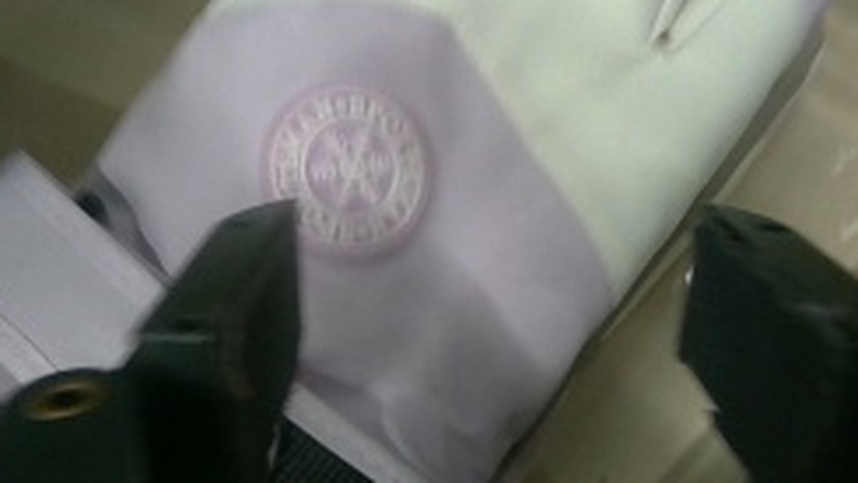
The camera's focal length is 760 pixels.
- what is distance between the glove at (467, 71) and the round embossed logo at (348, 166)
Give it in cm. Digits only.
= 2.8
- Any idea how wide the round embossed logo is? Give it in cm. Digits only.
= 2.8
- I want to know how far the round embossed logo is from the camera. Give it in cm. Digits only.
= 13.1
